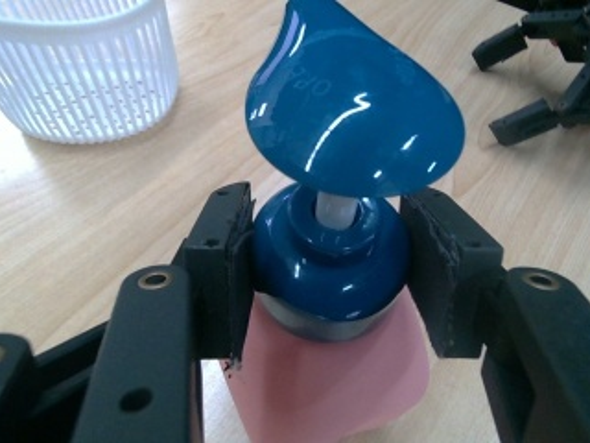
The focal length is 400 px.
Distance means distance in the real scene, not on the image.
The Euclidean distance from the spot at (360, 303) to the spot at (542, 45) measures 0.424 meters.
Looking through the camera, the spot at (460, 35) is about 0.392 meters away.
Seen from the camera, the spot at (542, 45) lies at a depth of 0.389 meters.
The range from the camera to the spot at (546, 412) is 0.054 meters.
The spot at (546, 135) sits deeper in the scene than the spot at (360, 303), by 0.221 meters.
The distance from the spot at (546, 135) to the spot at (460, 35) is 0.146 meters.
